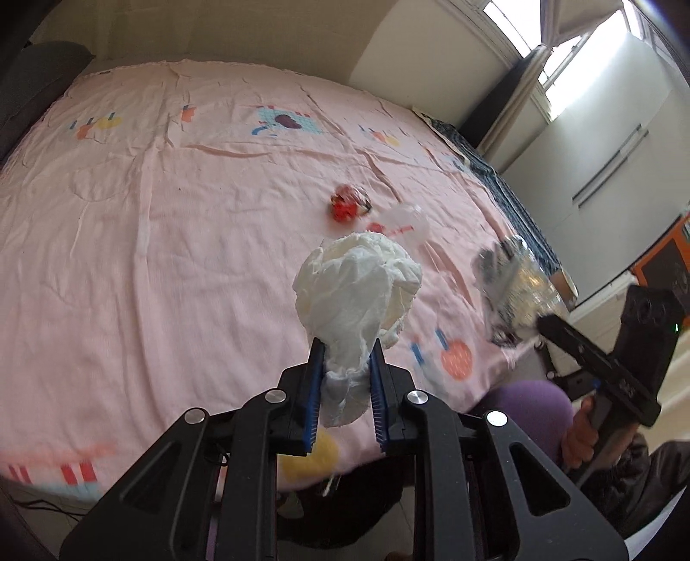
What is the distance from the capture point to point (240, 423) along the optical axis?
0.066 m

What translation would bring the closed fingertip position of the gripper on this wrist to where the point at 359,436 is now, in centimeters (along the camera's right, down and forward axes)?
(1.3, 8.5, 4.9)

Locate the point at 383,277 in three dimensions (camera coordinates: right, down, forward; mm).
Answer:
(15, -1, 100)

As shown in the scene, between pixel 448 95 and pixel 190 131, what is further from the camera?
pixel 448 95

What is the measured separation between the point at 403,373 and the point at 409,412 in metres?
0.021

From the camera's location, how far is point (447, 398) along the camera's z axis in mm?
232

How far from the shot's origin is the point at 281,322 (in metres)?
0.208

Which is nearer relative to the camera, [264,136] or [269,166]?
[269,166]

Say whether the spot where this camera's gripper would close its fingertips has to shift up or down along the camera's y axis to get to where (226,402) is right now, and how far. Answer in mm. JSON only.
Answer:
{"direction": "down", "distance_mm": 47}

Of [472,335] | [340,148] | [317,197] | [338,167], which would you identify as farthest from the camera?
[340,148]

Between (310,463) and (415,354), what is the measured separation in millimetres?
144

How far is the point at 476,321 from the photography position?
29.6 cm

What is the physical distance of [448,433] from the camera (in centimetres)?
6.2

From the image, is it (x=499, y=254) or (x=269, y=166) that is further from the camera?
(x=269, y=166)

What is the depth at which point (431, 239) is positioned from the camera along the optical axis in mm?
374

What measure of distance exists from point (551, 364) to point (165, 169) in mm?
1760

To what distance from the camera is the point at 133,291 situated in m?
0.160

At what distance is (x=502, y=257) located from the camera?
0.168 m

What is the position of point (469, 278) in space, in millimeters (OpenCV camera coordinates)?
(190, -4, 368)

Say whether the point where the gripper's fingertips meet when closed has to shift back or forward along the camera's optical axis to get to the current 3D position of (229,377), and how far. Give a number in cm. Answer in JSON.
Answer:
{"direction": "forward", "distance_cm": 3.4}

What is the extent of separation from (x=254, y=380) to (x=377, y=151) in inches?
17.73

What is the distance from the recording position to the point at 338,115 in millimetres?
522

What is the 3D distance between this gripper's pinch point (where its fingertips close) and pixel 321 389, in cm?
3.5

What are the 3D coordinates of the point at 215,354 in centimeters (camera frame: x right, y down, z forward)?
(-9.0, 5.2, 16.9)

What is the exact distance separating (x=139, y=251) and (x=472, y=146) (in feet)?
4.431

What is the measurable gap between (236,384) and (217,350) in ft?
0.093

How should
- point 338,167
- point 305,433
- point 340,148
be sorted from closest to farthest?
point 305,433
point 338,167
point 340,148
